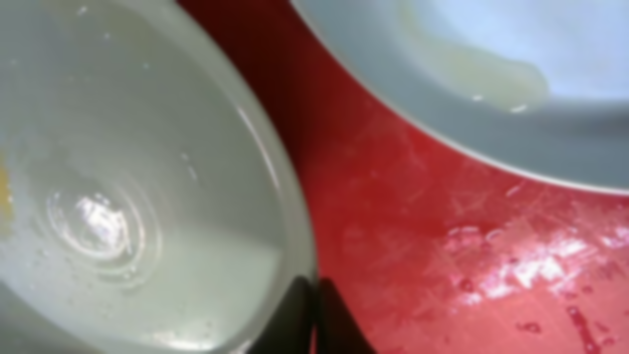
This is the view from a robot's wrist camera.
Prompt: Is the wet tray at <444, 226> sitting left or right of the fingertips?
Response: Right

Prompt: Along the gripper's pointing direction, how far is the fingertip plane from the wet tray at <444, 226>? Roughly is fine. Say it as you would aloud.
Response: One centimetre

